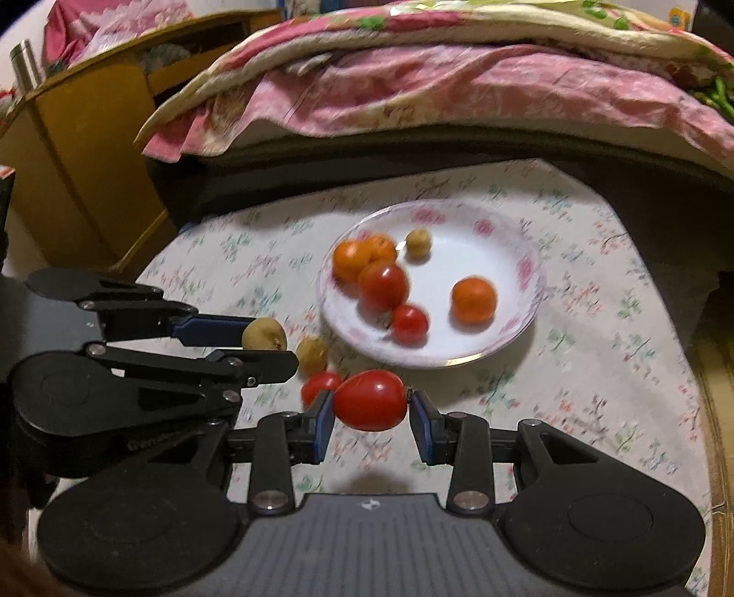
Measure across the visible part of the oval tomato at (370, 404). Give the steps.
Real span ~ 2.6 cm
Edges: (370, 370), (370, 431)
Span in the image = 431 - 370 = 61 px
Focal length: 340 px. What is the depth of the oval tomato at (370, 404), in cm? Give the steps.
Distance = focal length * real span / span in the image = 340 * 2.6 / 61 = 14.5 cm
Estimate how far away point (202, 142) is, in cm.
36.4
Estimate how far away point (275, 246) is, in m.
0.368
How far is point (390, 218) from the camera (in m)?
0.326
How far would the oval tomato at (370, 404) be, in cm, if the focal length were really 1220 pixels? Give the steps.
Distance = focal length * real span / span in the image = 1220 * 2.6 / 61 = 52.0 cm
